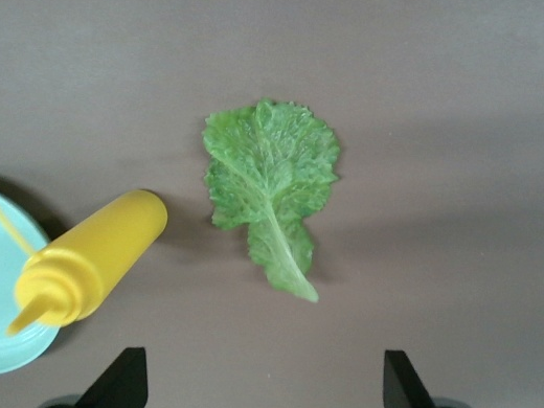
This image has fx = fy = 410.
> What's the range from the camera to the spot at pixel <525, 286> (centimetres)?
The spot at pixel <525, 286> lies at roughly 37.2 centimetres from the camera.
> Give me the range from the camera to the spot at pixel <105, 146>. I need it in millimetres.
Along the camera's viewing axis, the spot at pixel <105, 146> is 358 millimetres out.
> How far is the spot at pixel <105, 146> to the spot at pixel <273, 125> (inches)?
The Euclidean distance from the spot at pixel <105, 146> to the spot at pixel <273, 125> measures 5.8 inches.
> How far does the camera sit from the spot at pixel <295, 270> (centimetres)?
The depth of the spot at pixel <295, 270> is 33.7 centimetres.
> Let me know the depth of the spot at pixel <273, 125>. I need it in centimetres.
From the lens, the spot at pixel <273, 125> is about 33.6 centimetres away.
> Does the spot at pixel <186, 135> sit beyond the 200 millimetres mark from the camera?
Yes
